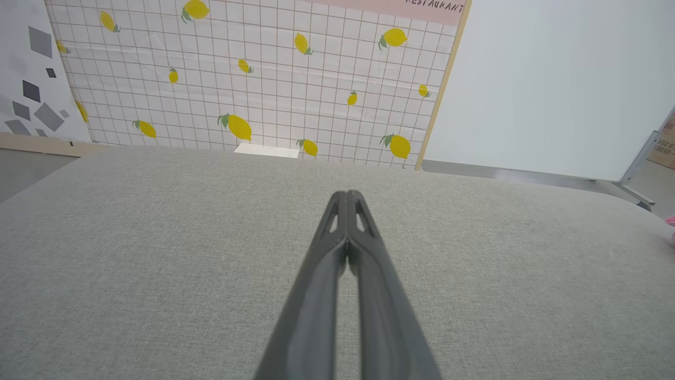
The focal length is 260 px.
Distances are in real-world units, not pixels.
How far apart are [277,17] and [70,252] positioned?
74.9 cm

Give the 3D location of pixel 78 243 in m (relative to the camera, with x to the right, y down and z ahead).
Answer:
(-0.251, 0.063, 0.237)

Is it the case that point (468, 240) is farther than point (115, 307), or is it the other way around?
point (468, 240)

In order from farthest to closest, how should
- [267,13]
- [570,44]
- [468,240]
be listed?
[570,44]
[267,13]
[468,240]

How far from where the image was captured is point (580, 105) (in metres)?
1.012

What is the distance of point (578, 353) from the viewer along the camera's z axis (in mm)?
203

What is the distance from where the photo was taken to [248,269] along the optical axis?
0.233 metres

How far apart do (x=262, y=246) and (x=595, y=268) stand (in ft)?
1.262

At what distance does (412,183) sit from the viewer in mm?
417

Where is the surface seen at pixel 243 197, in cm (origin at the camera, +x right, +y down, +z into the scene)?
(-11.8, 2.2, 32.4)

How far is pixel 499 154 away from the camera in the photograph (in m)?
1.134

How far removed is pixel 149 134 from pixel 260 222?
0.916 metres

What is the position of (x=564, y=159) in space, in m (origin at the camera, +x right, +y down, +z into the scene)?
(1.043, -0.093, 1.146)

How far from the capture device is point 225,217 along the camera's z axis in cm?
28.9

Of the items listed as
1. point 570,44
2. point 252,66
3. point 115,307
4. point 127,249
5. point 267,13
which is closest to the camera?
point 115,307

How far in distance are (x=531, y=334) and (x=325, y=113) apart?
0.797 metres

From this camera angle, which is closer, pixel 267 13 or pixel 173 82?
pixel 267 13

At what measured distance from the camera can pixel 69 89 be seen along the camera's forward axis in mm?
837

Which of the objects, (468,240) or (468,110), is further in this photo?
(468,110)

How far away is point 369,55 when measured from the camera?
0.794 m

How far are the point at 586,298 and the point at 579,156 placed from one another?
1255mm

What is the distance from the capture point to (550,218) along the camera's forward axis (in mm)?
371

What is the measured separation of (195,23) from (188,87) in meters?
0.199
